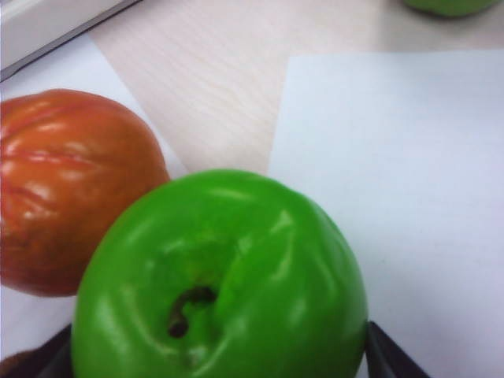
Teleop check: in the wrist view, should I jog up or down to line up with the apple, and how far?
Moving 2.0 centimetres up aligns it.
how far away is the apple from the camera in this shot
Roughly 8.4 centimetres from the viewpoint.
